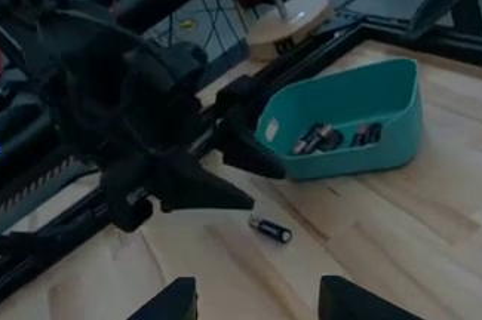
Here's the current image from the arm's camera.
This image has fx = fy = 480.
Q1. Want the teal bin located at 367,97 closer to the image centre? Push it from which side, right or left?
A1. right

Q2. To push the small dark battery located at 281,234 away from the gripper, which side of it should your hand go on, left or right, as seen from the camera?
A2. left

